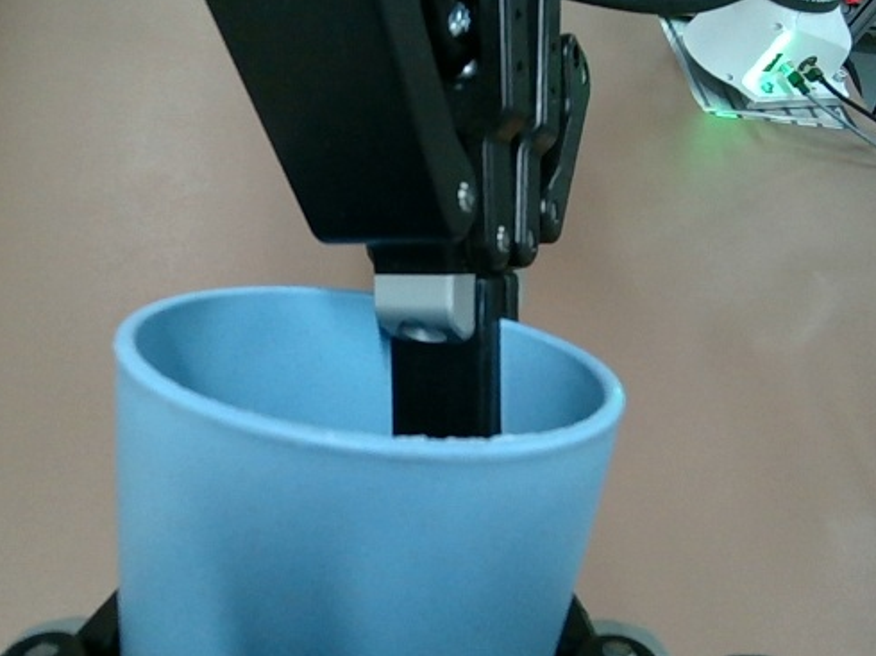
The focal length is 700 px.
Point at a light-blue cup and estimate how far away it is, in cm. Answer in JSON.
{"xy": [328, 571], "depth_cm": 8.2}
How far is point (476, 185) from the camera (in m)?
0.13
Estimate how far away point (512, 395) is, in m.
0.14
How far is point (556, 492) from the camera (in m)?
0.09
